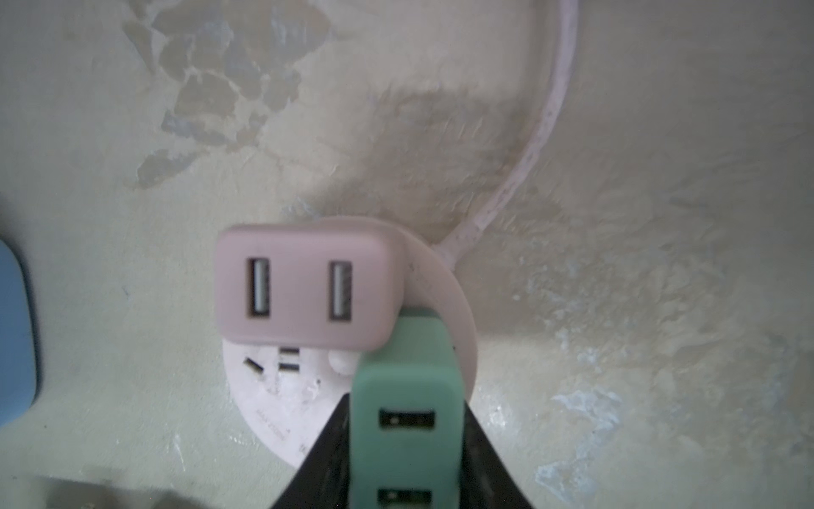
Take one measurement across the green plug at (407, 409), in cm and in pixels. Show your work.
True size ≈ 2.6 cm
Endpoints: (349, 408), (464, 410)
Apparent size = √((464 − 349)² + (410 − 408)²) = 115 px
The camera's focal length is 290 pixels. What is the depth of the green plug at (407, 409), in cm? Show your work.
Distance from the camera = focal length × true size / apparent size = 290 × 2.6 / 115 = 6.6 cm
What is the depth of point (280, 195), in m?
0.14
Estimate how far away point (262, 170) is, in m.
0.14
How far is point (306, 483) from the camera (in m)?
0.06
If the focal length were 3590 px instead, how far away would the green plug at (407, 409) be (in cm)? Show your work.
Distance from the camera = focal length × true size / apparent size = 3590 × 2.6 / 115 = 81.2 cm
